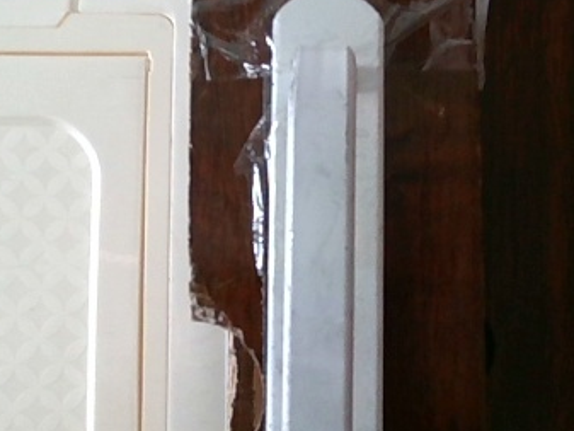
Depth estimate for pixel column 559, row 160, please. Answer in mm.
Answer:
The camera is 287 mm from pixel column 559, row 160.
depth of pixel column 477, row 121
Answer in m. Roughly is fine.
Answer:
I'd estimate 0.18 m.
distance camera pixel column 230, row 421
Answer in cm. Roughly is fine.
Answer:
The camera is 29 cm from pixel column 230, row 421.
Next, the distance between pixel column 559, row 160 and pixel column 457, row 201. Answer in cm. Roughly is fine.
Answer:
That's roughly 14 cm.
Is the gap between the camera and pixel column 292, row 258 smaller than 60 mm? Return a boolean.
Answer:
false
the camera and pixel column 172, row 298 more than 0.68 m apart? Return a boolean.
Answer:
false
